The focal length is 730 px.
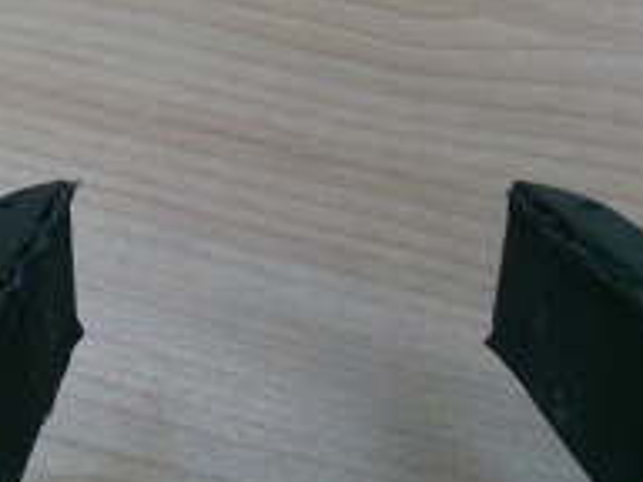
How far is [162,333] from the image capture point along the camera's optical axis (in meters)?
0.13

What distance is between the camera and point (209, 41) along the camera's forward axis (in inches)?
6.64

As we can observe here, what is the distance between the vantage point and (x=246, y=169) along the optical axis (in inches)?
5.98

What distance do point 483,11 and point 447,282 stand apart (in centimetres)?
7.5

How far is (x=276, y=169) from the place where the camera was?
0.15m

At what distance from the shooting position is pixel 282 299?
13.9 centimetres

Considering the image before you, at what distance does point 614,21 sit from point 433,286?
0.09 meters

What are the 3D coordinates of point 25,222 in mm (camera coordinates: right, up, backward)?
(-34, 2, -81)

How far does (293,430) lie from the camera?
0.417 feet

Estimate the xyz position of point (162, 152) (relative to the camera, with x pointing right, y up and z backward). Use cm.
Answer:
(-3.4, 1.9, -15.3)

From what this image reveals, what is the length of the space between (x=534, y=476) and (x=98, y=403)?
2.90 inches

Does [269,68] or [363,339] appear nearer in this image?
[363,339]

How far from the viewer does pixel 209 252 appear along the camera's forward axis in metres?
0.14

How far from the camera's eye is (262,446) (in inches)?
4.93

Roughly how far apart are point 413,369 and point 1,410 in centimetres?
8.1

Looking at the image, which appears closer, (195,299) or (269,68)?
(195,299)

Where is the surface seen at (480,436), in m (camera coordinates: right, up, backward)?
(0.026, -0.033, -0.130)

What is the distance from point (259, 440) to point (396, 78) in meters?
0.09

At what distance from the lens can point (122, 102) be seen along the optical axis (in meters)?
0.16

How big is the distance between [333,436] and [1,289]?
0.07 meters

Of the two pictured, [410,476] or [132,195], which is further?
[132,195]
